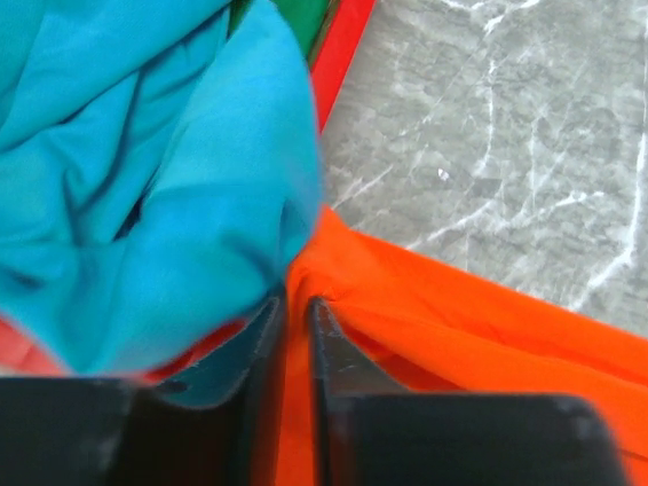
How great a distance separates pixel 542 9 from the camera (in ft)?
1.059

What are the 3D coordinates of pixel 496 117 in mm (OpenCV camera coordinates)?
(113, -82, 295)

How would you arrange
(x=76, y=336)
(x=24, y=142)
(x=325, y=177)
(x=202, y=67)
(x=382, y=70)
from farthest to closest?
1. (x=382, y=70)
2. (x=325, y=177)
3. (x=202, y=67)
4. (x=24, y=142)
5. (x=76, y=336)

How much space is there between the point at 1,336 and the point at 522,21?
0.351 m

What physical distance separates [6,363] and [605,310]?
0.323 metres

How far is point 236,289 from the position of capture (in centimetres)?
13.7

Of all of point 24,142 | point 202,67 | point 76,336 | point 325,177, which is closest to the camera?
point 76,336

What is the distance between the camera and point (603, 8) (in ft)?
1.113

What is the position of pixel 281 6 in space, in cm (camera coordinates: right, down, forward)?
(-2.4, -13.0, 24.8)

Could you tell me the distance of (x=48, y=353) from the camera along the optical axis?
0.423ft

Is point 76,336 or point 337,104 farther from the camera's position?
point 337,104

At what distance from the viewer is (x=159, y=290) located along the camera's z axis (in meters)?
0.132

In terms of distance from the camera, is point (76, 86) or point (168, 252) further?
point (76, 86)

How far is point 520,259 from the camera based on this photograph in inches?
11.07

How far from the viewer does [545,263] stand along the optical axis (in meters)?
0.286

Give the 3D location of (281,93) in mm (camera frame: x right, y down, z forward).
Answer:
(-15, -52, 156)

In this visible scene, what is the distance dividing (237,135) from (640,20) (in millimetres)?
362

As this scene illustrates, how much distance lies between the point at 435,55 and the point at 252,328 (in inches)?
9.50

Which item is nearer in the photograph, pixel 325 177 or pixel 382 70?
pixel 325 177

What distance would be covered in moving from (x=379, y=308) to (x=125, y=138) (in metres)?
0.142

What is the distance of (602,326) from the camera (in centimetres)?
28.6

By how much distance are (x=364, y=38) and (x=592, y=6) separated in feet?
0.624

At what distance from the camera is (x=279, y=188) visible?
0.150 metres
